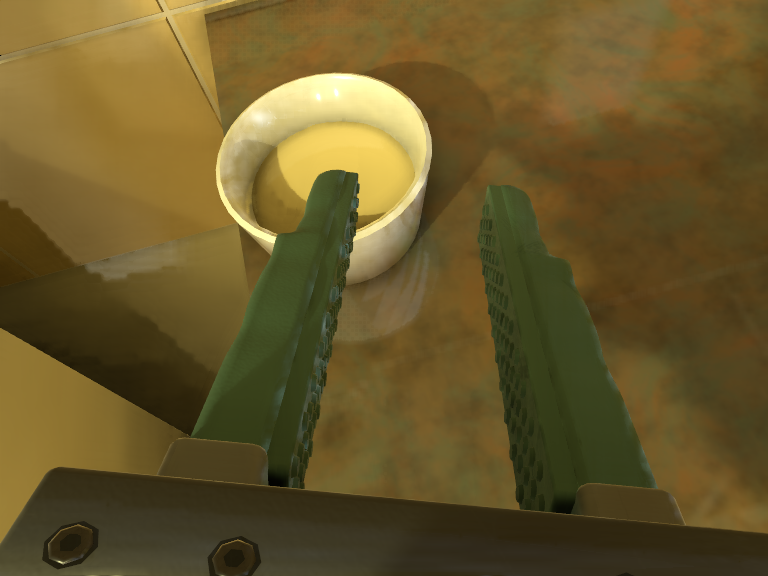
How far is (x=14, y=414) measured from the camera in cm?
36.4

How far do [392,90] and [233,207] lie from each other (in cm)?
7.9

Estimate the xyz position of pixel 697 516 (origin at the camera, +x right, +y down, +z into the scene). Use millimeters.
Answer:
(105, 77, 204)

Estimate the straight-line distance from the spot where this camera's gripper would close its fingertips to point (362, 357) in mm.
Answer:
93

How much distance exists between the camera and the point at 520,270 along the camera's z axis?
125mm

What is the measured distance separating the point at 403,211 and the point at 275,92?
8.0cm

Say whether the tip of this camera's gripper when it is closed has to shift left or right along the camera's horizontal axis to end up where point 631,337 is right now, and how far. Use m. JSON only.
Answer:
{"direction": "right", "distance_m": 0.085}

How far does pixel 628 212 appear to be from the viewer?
0.26 meters

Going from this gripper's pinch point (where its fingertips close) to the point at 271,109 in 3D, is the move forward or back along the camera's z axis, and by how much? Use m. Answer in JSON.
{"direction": "forward", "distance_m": 0.086}

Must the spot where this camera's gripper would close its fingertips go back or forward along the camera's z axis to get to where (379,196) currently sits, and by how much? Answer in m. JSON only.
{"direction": "forward", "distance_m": 0.081}

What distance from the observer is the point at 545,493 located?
0.271 ft

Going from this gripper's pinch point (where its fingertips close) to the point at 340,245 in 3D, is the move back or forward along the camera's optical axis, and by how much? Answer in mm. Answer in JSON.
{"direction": "back", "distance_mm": 38}

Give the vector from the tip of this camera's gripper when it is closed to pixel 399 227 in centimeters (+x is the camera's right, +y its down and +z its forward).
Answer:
(-0.4, 0.0, 6.1)

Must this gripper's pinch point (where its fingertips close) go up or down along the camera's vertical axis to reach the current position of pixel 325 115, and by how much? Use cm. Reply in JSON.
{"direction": "up", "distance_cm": 5.3}

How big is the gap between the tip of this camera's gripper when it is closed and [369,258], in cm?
7.1

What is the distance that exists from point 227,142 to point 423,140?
7.7 centimetres

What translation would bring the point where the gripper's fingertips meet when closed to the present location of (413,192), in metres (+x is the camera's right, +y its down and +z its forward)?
(0.001, -0.012, 0.053)

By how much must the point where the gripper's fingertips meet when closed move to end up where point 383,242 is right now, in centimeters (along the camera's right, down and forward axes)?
(-1.0, 0.5, 6.1)

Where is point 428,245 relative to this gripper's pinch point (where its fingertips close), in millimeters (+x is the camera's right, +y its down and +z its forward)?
(9, 4, 96)

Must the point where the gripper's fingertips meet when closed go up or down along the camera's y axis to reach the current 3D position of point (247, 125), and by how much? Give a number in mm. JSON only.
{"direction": "up", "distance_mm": 44}
